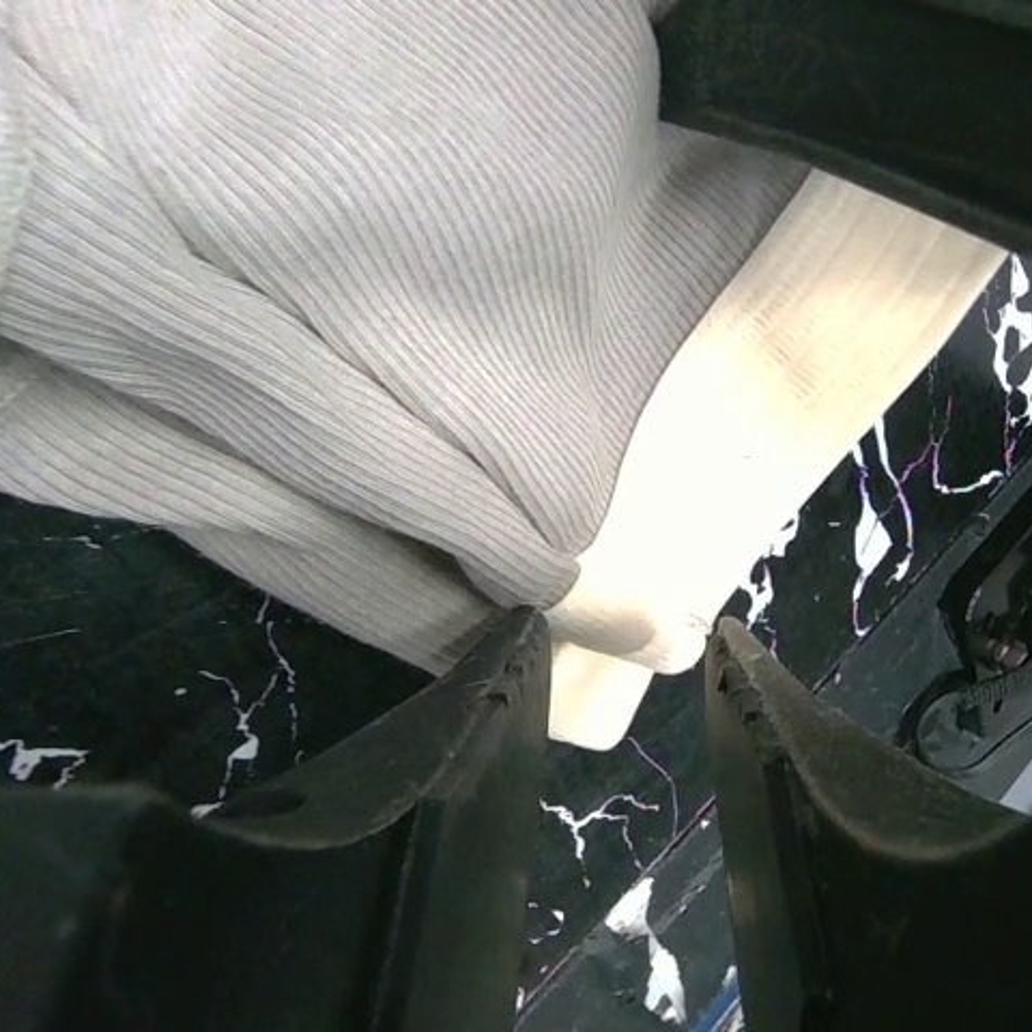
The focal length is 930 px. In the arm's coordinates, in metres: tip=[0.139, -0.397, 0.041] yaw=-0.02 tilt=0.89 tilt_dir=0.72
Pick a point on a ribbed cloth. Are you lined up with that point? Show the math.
Ribbed cloth: pixel (254, 269)
Going straight down, the gripper lands at: (593, 620)
Error right in the image ≈ -0.049 m
Error up in the image ≈ 0.059 m
Image right, in the arm's axes = (cos(yaw), sin(yaw)) = (cos(-0.02), sin(-0.02)) = (1.000, -0.020)
Image up, in the arm's axes = (-sin(yaw), cos(yaw)) = (0.020, 1.000)
Move = error right × image right + error up × image up = -0.049 × (1.000, -0.020) + 0.059 × (0.020, 1.000) = (-0.048, 0.060) m
Goal = tip + move = (0.139, -0.397) + (-0.048, 0.060) = (0.091, -0.337) m
Distance to move = √((-0.048)² + 0.060²) = 0.077 m
Lined up (within 0.02 m)? 0.077 ≥ 0.02, so no
